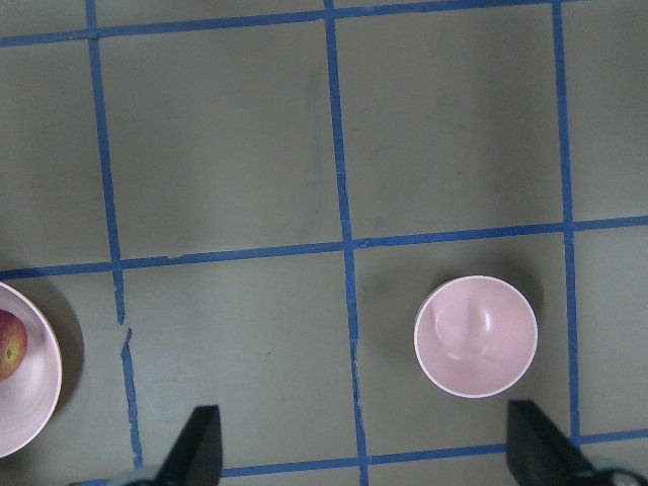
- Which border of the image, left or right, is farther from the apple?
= right
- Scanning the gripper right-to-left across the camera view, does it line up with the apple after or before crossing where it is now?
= after
